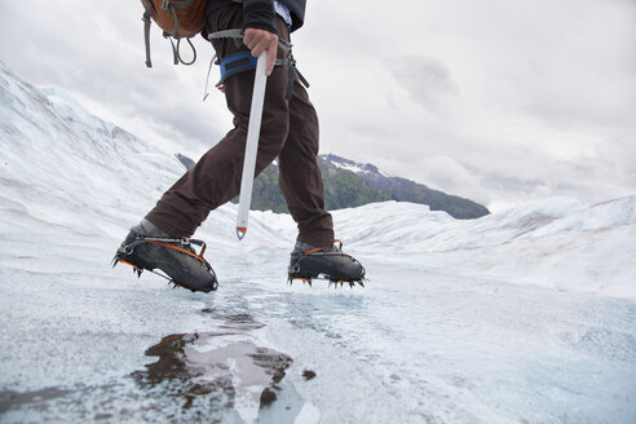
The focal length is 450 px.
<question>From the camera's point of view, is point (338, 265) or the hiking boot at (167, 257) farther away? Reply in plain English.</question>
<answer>Between point (338, 265) and the hiking boot at (167, 257), the one that lies farther from the camera is point (338, 265).</answer>
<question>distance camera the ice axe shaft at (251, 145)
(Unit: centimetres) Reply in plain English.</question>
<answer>The depth of the ice axe shaft at (251, 145) is 132.8 cm.</answer>
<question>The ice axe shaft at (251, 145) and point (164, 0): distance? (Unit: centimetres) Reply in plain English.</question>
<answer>Measured in 3D, the distance from the ice axe shaft at (251, 145) to point (164, 0) is 51.3 cm.</answer>
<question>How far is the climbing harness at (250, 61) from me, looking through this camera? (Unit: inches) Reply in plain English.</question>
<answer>Measured from the camera, the climbing harness at (250, 61) is 56.7 in away.</answer>
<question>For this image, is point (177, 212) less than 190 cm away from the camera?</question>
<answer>yes</answer>
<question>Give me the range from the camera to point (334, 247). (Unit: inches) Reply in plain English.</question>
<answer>Looking through the camera, point (334, 247) is about 69.1 in away.</answer>
